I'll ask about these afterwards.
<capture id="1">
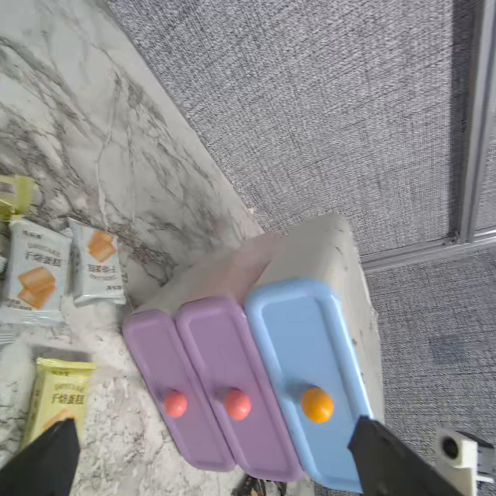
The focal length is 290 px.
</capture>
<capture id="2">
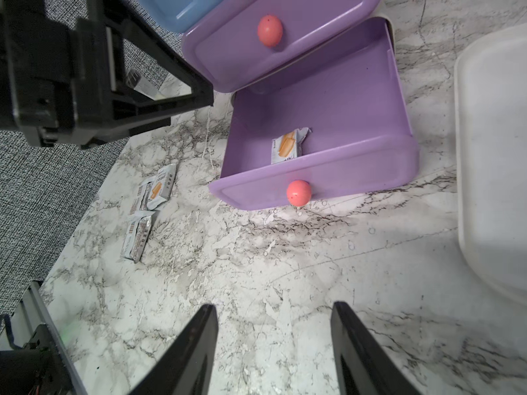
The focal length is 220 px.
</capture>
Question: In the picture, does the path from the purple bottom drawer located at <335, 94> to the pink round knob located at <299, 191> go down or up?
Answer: down

